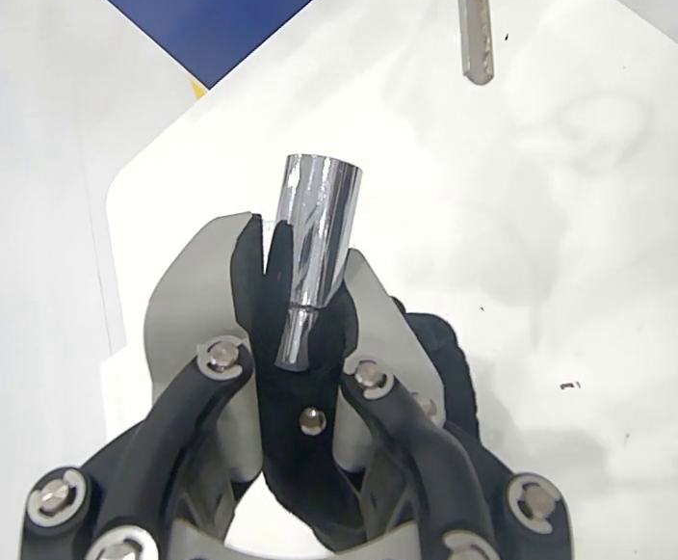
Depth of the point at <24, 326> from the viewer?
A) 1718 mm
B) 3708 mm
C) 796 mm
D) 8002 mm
A

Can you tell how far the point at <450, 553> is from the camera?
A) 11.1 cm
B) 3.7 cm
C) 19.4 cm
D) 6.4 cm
D

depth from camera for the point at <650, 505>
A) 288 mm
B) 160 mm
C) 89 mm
A

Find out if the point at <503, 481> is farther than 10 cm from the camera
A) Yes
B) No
B

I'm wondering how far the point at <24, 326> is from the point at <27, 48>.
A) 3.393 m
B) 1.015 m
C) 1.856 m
C

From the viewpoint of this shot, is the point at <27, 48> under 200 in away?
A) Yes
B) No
A

